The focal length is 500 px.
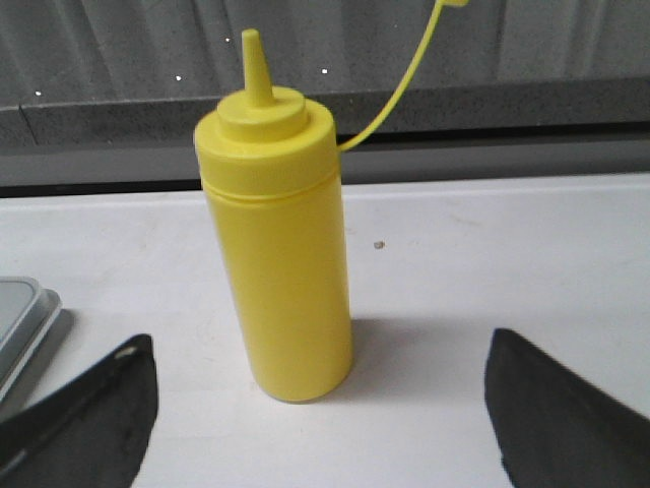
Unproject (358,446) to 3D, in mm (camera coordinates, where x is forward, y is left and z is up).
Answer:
(267, -19, -114)

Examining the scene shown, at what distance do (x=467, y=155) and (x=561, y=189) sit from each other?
0.279 ft

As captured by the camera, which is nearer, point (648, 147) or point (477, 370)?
point (477, 370)

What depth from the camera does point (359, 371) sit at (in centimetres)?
30.5

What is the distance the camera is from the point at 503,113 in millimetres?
413

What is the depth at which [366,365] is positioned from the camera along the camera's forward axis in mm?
308

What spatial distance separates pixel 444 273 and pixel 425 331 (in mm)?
59

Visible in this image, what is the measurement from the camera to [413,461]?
0.849 ft

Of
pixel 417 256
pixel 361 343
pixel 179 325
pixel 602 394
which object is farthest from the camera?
pixel 417 256

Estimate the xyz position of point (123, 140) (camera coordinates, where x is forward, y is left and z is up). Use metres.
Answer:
(0.450, 0.177, 0.082)

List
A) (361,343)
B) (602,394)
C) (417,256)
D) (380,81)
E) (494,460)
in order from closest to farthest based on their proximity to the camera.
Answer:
1. (602,394)
2. (494,460)
3. (361,343)
4. (417,256)
5. (380,81)

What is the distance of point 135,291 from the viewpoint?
0.379 m

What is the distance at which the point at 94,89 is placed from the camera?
45.5 centimetres

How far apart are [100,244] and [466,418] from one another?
322mm

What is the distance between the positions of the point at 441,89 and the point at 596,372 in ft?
0.769

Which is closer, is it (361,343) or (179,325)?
(361,343)

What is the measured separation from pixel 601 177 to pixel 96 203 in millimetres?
465

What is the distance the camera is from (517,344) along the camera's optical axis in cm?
9.6

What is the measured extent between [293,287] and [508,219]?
25.0 centimetres

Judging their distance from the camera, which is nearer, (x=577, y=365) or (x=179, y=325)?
(x=577, y=365)

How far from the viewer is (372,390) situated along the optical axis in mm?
293

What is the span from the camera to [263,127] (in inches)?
7.58

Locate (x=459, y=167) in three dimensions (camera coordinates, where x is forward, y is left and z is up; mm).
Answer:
(465, -128, 60)
